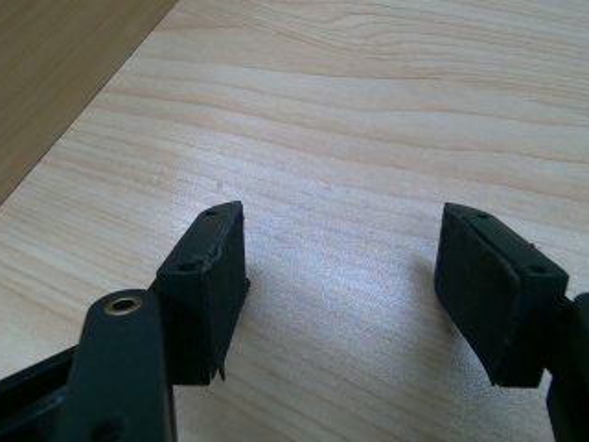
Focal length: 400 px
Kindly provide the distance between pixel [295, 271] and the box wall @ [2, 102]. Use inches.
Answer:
3.7 in.
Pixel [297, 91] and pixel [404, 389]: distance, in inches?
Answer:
4.1 in.
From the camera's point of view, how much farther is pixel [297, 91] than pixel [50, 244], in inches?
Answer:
1.1 in.
